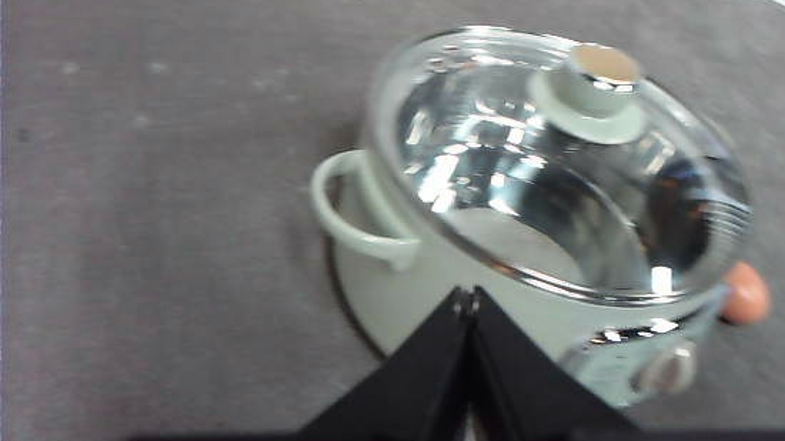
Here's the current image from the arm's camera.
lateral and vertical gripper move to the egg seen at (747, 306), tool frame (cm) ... right: 21 and down: 19
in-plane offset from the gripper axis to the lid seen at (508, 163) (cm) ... right: 3 and down: 9
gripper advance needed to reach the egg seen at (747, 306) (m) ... 0.32
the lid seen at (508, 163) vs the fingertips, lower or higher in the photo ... higher
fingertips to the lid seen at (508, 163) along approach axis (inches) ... 14
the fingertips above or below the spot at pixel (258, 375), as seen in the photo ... above
